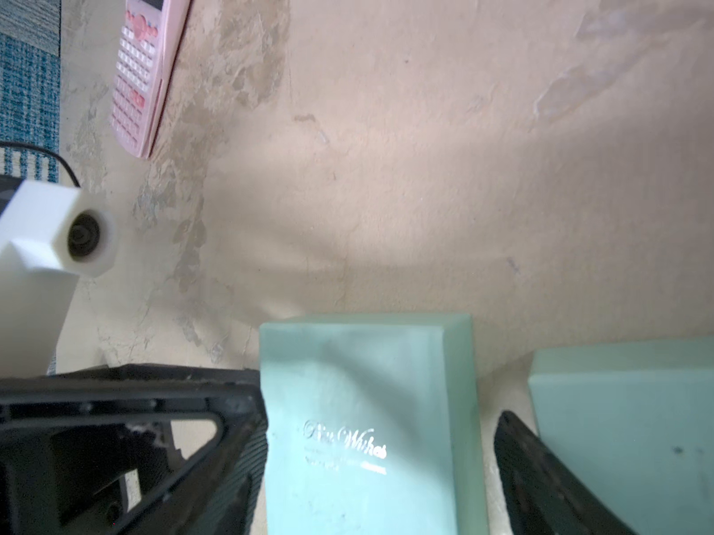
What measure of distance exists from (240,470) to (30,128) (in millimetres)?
611

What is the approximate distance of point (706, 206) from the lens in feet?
0.28

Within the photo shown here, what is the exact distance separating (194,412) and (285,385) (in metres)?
0.04

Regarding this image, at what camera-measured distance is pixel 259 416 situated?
0.325 ft

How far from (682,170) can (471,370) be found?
9.5 cm

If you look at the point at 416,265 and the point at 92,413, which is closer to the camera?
the point at 92,413

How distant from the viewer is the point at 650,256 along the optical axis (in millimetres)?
93

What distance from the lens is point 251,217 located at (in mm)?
208

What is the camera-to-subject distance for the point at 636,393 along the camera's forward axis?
73mm

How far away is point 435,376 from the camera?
3.81 inches

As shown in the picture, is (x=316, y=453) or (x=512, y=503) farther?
(x=316, y=453)

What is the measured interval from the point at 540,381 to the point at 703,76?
0.339ft

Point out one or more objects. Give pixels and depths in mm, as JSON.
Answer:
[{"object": "mint-green jewelry box", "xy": [363, 370], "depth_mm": 111}]

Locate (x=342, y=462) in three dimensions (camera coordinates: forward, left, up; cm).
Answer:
(11.6, 0.5, -7.0)

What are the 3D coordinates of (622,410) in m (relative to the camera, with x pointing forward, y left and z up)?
(0.075, -0.070, -0.035)

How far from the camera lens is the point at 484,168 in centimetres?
12.3

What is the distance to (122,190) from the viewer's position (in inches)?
12.40
